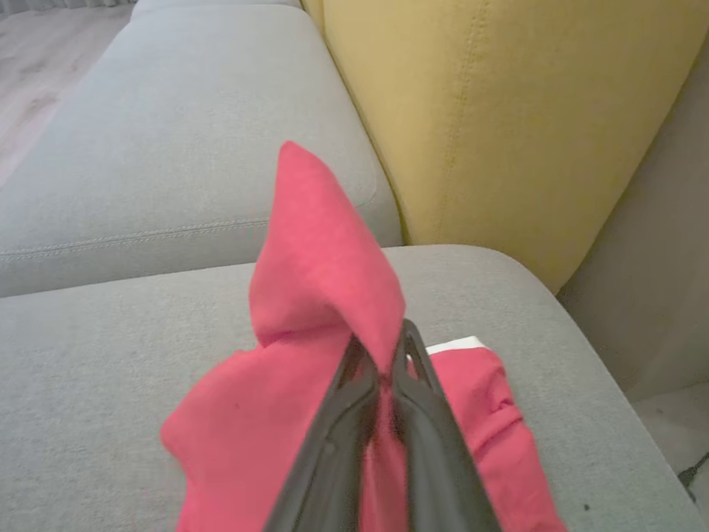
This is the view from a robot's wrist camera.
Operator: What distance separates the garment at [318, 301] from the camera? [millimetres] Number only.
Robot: 102
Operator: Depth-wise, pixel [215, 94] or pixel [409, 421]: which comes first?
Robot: pixel [409, 421]
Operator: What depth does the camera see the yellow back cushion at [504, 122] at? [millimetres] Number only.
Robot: 414
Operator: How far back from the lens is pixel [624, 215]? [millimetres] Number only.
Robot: 547
